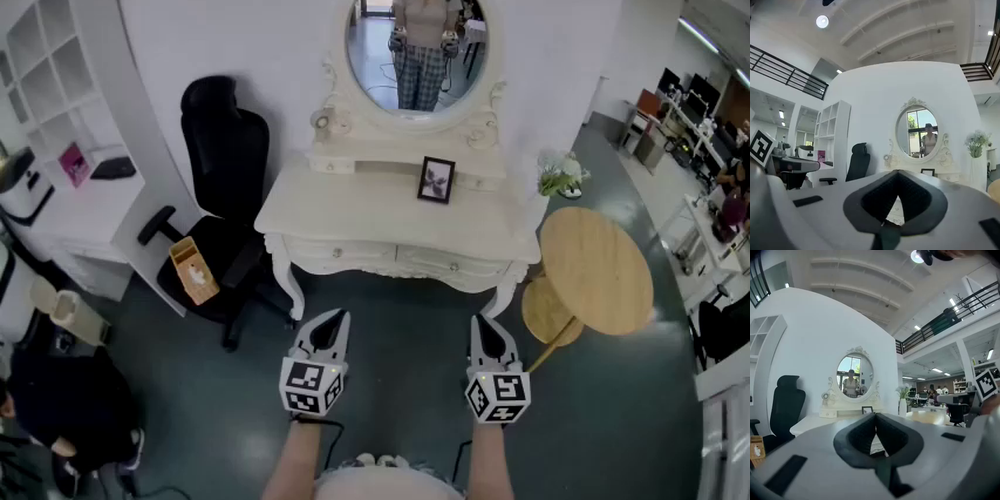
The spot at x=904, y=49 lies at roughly 3.9 m from the camera.
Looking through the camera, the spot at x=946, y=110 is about 0.7 m away.
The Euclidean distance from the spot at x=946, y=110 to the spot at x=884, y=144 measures 0.8 m.
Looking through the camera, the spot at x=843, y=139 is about 1.5 m away.
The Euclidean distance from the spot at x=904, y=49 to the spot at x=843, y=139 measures 5.5 m.
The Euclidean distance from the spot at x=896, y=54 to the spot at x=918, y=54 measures 1.3 m.
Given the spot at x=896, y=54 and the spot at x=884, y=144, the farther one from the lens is the spot at x=896, y=54.
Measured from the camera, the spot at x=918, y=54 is 3.8 m away.
